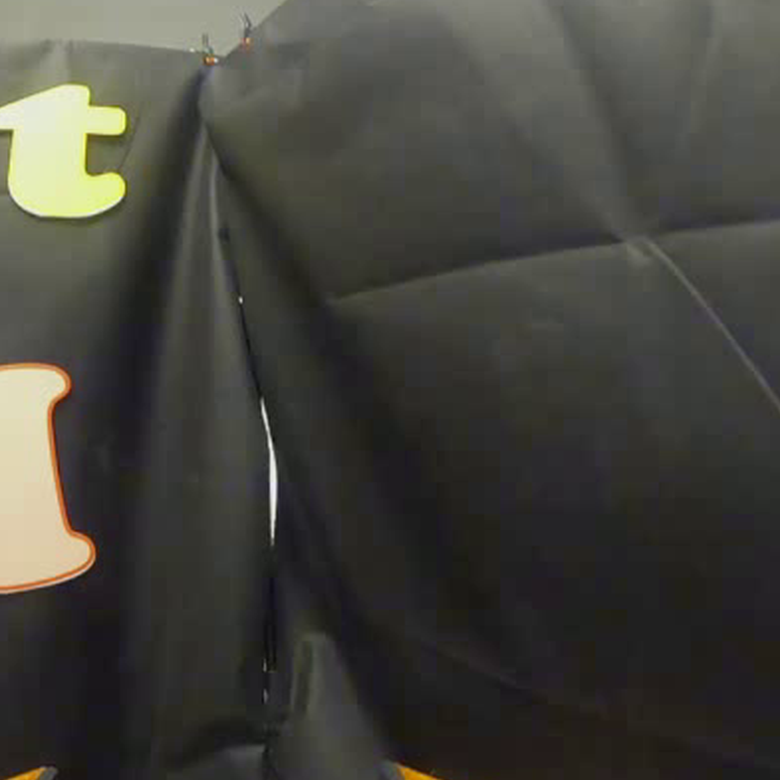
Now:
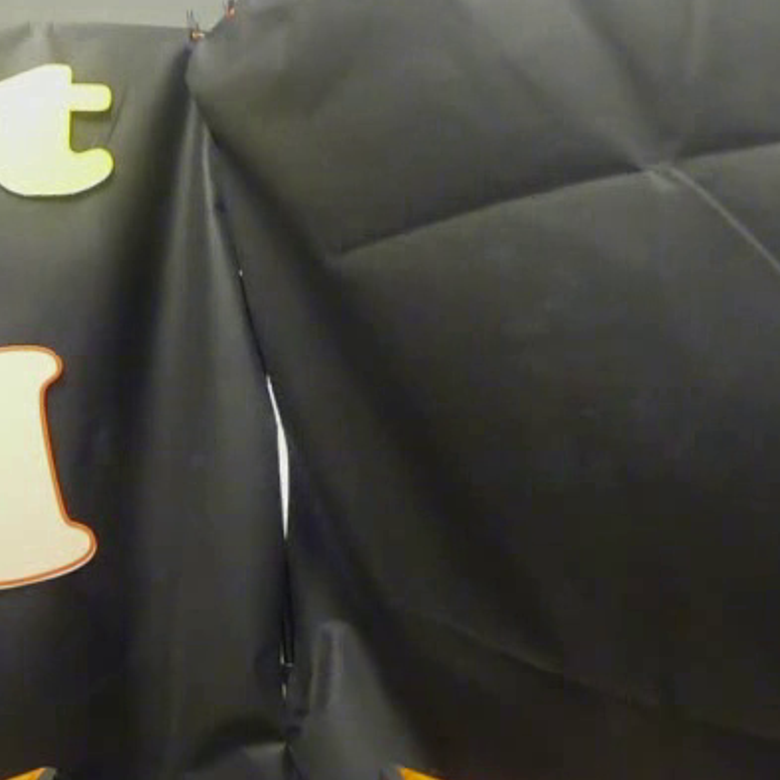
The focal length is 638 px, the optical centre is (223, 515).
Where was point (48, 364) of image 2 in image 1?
[58, 382]
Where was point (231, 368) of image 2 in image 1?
[228, 393]
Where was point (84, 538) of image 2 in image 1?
[84, 548]
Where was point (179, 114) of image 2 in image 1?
[190, 139]
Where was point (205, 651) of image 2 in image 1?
[193, 658]
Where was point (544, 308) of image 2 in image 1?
[524, 364]
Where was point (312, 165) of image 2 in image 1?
[318, 207]
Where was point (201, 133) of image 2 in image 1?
[210, 162]
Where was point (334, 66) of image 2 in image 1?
[346, 112]
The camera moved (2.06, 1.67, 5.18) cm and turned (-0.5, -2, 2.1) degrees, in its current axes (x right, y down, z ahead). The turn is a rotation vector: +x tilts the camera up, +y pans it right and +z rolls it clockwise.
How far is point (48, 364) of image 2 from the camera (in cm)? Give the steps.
In image 1: (58, 382)
Lens distortion: too large to triangulate
Estimated depth: about 73.0 cm
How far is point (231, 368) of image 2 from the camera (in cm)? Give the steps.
In image 1: (228, 393)
Lens distortion: too large to triangulate
Estimated depth: about 80.5 cm
